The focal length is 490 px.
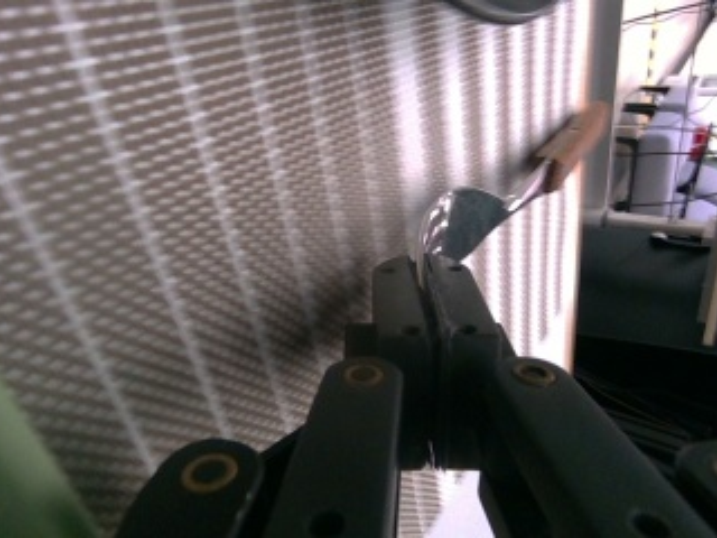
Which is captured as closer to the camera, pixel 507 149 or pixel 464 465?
pixel 464 465

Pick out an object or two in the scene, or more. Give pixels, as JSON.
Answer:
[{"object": "spoon", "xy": [464, 220]}, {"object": "wooden handle", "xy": [572, 142]}]

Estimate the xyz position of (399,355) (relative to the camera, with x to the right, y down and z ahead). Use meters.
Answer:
(0.007, 0.014, 0.080)

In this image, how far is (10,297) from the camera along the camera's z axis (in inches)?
2.49

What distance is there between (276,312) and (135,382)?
0.102 ft

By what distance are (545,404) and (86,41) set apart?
0.076 m

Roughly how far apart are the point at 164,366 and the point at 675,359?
1516mm

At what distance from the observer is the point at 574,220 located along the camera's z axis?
25.4cm

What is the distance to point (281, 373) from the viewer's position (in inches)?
4.26

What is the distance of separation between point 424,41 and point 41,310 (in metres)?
0.102

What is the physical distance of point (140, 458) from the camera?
8.4cm

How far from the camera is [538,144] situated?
0.199 m

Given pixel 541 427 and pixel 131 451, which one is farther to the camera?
pixel 131 451

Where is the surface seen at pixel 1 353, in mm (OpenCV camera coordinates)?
(-46, 11, 64)

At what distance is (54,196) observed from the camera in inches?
2.54

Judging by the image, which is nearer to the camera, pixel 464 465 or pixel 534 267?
pixel 464 465

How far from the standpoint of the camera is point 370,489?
52mm

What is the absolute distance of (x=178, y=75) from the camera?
0.073 m
